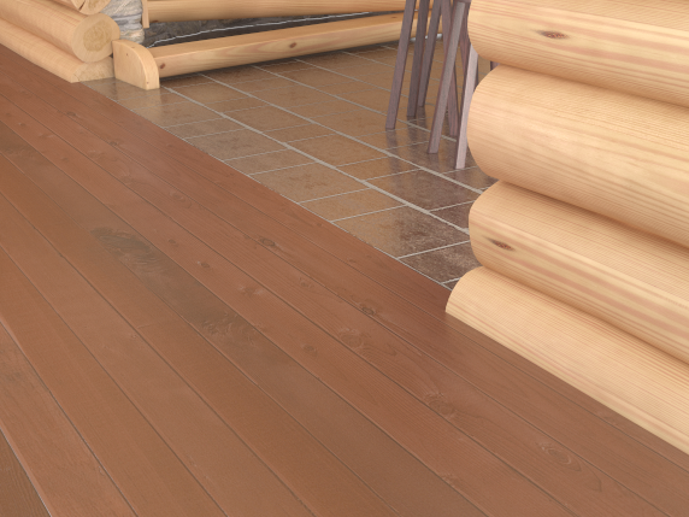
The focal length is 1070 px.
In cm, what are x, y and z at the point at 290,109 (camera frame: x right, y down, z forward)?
(-34, -93, 665)

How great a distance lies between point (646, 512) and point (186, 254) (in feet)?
7.42

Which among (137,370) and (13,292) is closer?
(137,370)

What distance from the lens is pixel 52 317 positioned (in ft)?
12.5

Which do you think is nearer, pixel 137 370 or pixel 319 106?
pixel 137 370

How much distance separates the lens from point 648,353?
3196mm

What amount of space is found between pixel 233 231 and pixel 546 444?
2.01m

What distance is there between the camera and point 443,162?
5556 millimetres

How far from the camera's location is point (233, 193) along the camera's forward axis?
5114mm

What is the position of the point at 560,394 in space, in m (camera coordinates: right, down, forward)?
(0.66, 0.41, 3.29)

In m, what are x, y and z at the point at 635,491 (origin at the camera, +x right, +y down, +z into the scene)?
(0.75, 0.60, 2.82)

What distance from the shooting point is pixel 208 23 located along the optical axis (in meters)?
9.27

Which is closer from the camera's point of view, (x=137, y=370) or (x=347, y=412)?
(x=347, y=412)

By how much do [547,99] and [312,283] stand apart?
121cm

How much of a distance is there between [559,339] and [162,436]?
1284 millimetres

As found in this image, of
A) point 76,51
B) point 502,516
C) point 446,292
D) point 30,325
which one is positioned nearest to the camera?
point 502,516

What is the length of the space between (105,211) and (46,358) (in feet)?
4.86

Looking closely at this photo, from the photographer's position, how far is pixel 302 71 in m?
7.66

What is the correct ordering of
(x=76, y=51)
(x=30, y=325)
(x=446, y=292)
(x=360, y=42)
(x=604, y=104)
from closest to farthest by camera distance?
(x=604, y=104) → (x=30, y=325) → (x=446, y=292) → (x=76, y=51) → (x=360, y=42)

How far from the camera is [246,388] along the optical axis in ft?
10.9

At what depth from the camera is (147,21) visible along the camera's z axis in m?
7.75

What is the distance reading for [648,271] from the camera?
123 inches

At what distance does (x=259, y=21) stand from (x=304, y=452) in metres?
7.10
